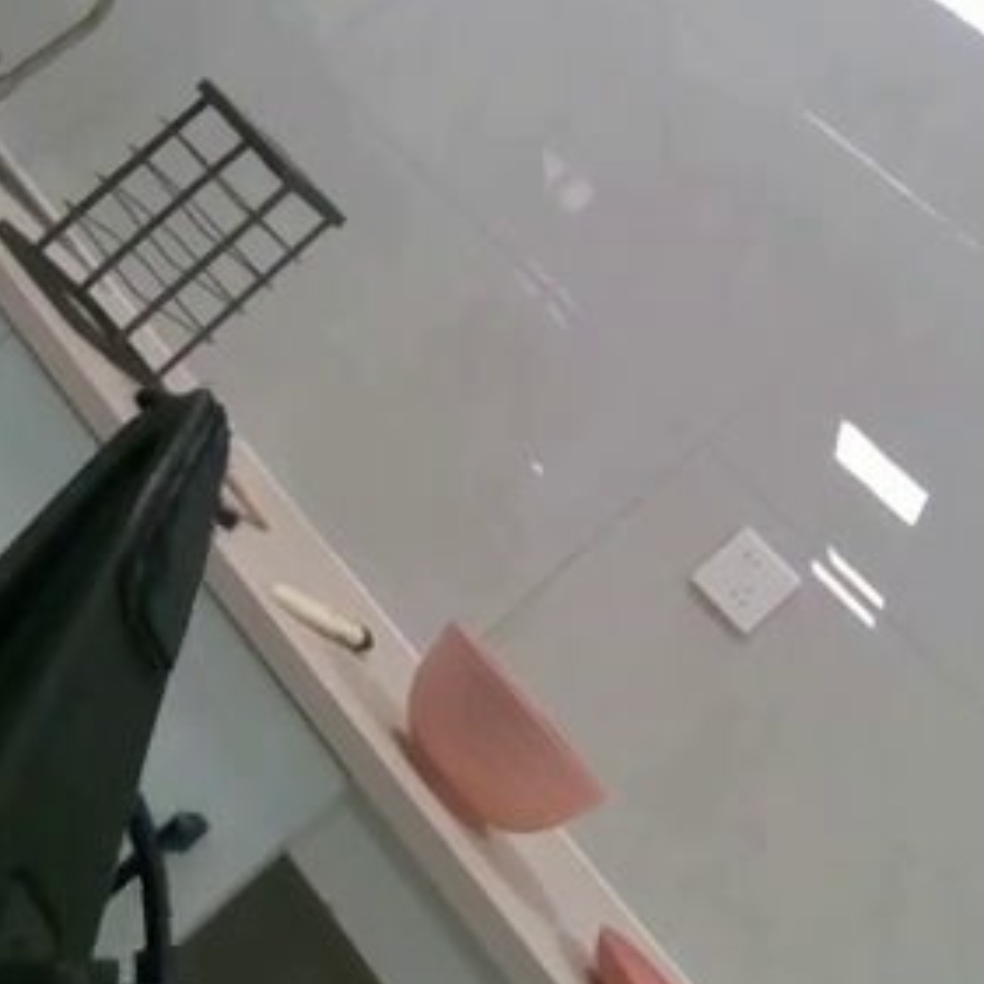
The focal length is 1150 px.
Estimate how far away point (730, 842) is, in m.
1.120
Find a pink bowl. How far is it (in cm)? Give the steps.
Location: (509, 775)
Edge pixels: (416, 666), (552, 827)
Span in the image = sqrt((552 - 416)^2 + (827 - 666)^2) = 211 px
Real span: about 12.5 cm
Distance = focal length * real span / span in the image = 1150 * 12.5 / 211 = 68.1 cm
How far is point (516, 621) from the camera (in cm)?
124.7
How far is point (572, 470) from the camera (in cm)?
130.2
